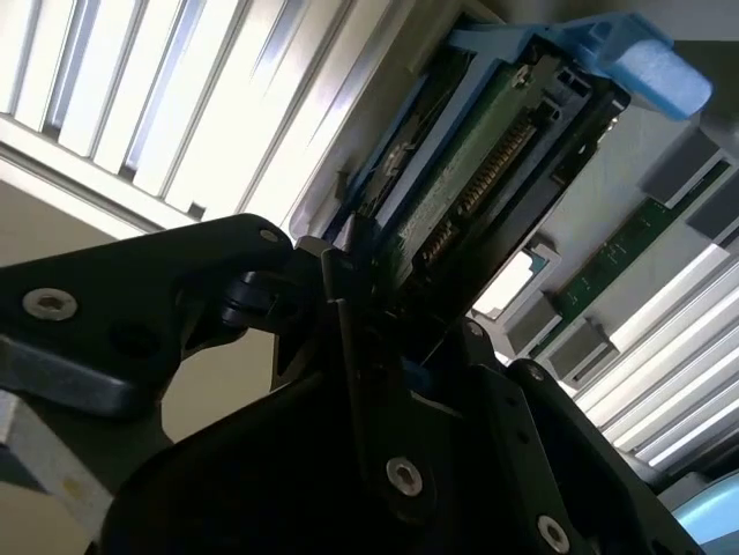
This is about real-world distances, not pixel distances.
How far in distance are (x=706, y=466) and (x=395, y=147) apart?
0.35 m

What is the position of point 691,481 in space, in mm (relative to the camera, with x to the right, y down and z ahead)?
(236, 150, 329)

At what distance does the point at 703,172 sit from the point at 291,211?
214 mm

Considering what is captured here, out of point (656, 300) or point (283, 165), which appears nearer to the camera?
point (283, 165)

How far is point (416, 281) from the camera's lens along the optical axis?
116 millimetres

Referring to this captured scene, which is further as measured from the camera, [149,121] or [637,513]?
[149,121]

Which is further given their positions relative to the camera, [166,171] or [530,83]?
[166,171]

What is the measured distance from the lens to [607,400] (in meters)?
0.32

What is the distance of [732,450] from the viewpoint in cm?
33.9

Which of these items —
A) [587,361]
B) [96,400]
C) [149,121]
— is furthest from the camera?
[587,361]

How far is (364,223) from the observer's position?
16.7cm

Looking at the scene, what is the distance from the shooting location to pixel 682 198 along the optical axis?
0.23m

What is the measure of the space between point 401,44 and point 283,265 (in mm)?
147

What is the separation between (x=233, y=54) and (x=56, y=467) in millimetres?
208

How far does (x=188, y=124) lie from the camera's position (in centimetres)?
23.9

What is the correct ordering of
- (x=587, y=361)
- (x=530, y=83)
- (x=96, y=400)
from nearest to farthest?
(x=96, y=400)
(x=530, y=83)
(x=587, y=361)

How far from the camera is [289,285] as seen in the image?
0.11 m

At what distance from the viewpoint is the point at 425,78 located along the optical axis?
202mm

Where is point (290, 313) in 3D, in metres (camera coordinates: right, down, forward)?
(-0.018, 0.009, 0.110)

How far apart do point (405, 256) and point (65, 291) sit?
0.08m

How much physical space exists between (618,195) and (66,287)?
0.812ft

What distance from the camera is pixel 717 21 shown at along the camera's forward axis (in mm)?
197

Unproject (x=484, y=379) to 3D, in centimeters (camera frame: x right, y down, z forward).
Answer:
(2.5, 2.2, 9.7)
